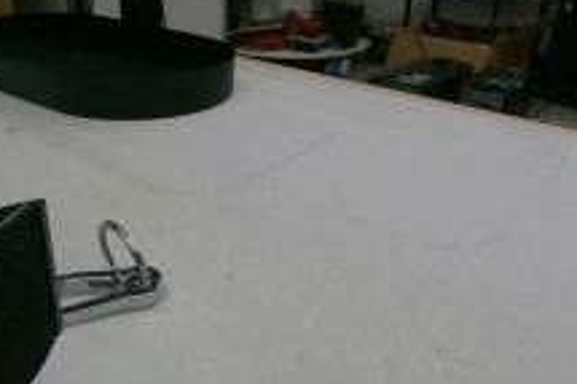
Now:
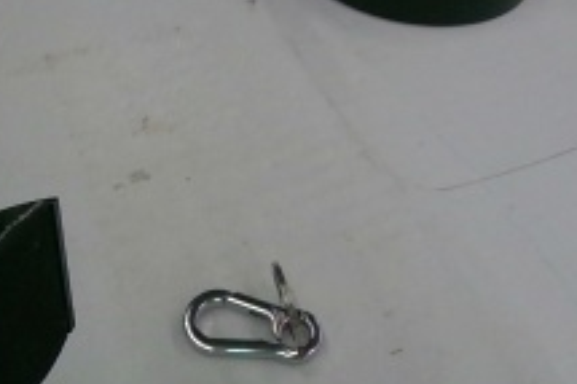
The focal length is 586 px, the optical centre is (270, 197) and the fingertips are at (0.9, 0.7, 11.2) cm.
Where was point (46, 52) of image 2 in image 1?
out of view
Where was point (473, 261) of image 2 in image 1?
[264, 218]
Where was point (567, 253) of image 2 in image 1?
[329, 198]
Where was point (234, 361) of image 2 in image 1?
[90, 322]
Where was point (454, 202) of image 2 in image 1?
[234, 193]
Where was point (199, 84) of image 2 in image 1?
out of view
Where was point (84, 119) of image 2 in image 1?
out of view
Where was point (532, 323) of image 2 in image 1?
[323, 236]
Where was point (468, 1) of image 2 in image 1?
[192, 92]
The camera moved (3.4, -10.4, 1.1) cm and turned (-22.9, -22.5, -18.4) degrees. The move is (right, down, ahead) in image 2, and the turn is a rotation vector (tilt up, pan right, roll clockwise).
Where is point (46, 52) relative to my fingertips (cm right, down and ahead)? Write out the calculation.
In image 1: out of view, so can't triangulate
Estimated depth: about 30.4 cm
Right of the camera = (x - centre x) * depth / focal length = (46 - 270) * 30.4 / 586 = -11.6 cm
Down from the camera = (y - centre y) * depth / focal length = (52 - 197) * 30.4 / 586 = -7.5 cm
Offset = (right, down, depth) - fingertips = (-11.6, -7.5, 30.4) - (0.9, 0.7, 11.2) = (-12.5, -8.2, 19.2) cm
Would the fingertips close on that exact spot? no
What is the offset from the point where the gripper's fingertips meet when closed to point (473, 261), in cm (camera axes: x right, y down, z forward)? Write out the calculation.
In image 1: (264, 218)
Lens distortion: small
Corrected for the turn = (264, 218) rotated by (22.9, 22.5, 18.4) degrees = (548, 5)
Shift in y = 5 - 261 = -256 px
Pixels from centre = 5 - 197 = -192 px
Depth = (focal length * move down - pixels from centre * move ahead) / shift = (586 * (-10.4) - (-192) * 1.1) / (-256) = (-6094.4 - (-211.2)) / (-256) = -5883.2 / (-256) = 23.0 cm
Right of the camera = (x - centre x) * depth / focal length = (473 - 270) * 23.0 / 586 = 8.0 cm
Down from the camera = (y - centre y) * depth / focal length = (261 - 197) * 23.0 / 586 = 2.5 cm
Offset = (right, down, depth) - fingertips = (8.0, 2.5, 23.0) - (0.9, 0.7, 11.2) = (7.1, 1.8, 11.8) cm
Would the fingertips close on that exact spot? no
